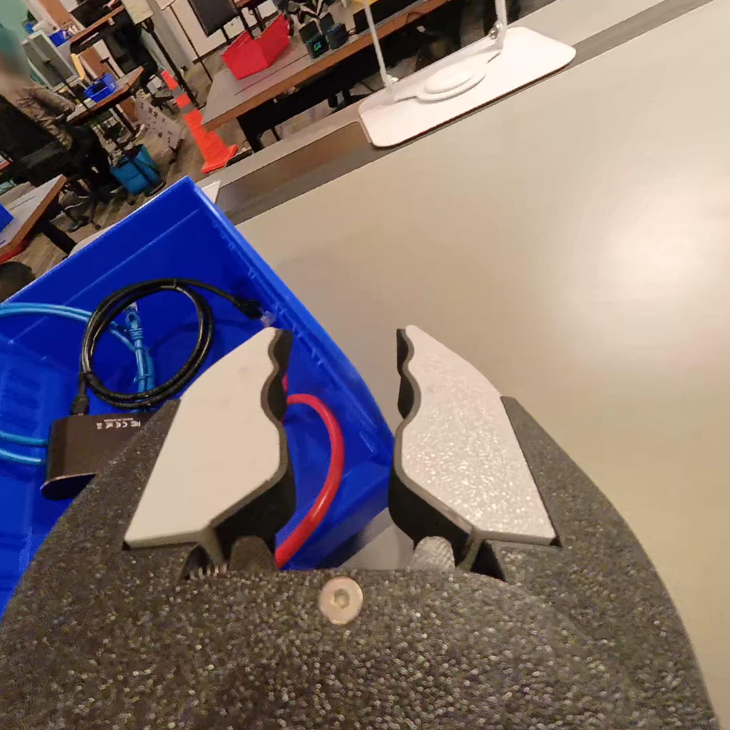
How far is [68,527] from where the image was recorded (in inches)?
2.35

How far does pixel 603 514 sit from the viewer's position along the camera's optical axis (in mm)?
69

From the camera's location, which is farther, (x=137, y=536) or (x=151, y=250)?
(x=151, y=250)

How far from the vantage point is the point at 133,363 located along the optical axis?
336 millimetres

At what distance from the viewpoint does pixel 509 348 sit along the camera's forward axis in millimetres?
226

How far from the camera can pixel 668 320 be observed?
20.5cm

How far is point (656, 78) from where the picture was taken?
1.057 feet

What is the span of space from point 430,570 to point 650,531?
157mm

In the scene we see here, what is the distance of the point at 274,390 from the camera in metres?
0.097

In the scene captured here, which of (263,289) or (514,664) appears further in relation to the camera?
(263,289)

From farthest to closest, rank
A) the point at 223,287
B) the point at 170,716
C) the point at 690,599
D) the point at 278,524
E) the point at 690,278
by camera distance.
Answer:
1. the point at 223,287
2. the point at 690,278
3. the point at 690,599
4. the point at 278,524
5. the point at 170,716

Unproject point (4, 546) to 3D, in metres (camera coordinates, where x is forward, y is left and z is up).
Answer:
(0.182, 0.197, -0.098)

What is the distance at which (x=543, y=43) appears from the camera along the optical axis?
41.5 centimetres

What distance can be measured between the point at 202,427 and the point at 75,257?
0.295 meters

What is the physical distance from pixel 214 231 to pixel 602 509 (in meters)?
0.337

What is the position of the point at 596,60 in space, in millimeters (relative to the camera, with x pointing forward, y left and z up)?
(367, -229, 307)

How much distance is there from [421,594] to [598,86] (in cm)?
46.3

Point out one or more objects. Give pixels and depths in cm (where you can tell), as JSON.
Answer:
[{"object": "small black switch box", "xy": [75, 453], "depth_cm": 20.5}, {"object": "red cord", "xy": [334, 453]}, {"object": "coiled black cord", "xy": [204, 334]}]
